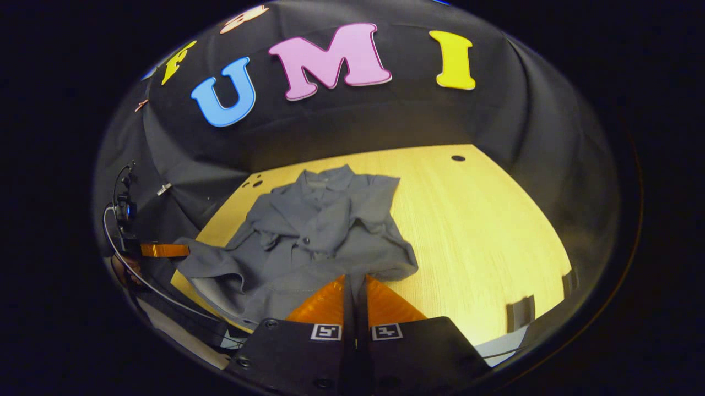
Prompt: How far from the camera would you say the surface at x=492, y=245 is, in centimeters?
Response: 26.2 centimeters.

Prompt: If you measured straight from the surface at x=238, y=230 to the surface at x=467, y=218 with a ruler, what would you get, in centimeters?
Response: 60.0 centimeters.

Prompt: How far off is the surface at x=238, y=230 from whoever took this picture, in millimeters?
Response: 433 millimeters.

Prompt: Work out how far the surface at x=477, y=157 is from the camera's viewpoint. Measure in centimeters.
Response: 53.9 centimeters.

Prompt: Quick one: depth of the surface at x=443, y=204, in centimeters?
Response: 39.6 centimeters.

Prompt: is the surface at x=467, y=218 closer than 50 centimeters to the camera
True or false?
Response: True.

